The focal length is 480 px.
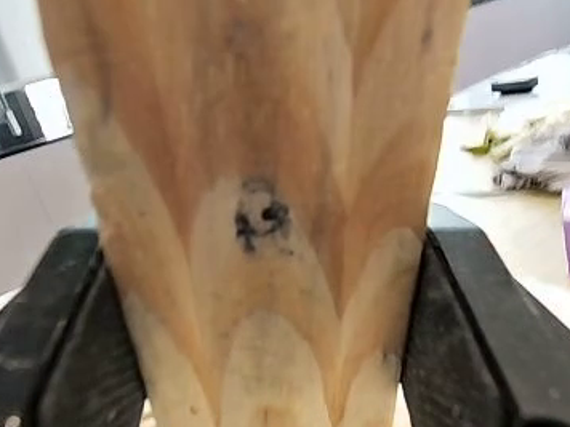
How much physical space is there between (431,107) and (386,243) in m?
0.018

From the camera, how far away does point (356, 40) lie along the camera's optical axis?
0.054 metres

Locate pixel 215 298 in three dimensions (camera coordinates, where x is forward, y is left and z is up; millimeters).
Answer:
(64, 9, -11)

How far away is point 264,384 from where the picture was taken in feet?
0.238

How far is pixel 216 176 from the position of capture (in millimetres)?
56

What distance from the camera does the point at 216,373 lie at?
7.1 centimetres

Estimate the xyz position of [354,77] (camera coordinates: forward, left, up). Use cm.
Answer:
(5.5, -0.8, 1.6)

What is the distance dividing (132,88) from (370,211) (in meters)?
0.032

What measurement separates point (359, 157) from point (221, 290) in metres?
0.025

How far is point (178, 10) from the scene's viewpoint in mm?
50

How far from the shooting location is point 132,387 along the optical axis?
7.2cm

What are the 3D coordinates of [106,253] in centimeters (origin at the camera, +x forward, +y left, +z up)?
(6.5, 2.4, -0.5)

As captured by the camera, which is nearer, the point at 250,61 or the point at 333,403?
the point at 250,61

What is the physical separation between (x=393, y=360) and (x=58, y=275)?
5.0 cm

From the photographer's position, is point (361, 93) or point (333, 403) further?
point (333, 403)

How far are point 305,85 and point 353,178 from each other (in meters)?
0.013

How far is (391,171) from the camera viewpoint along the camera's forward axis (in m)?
0.061

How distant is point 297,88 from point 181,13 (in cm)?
1.5

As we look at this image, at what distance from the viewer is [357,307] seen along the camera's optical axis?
0.068 meters

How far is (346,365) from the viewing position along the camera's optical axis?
7.3 centimetres

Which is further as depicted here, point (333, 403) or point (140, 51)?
point (333, 403)
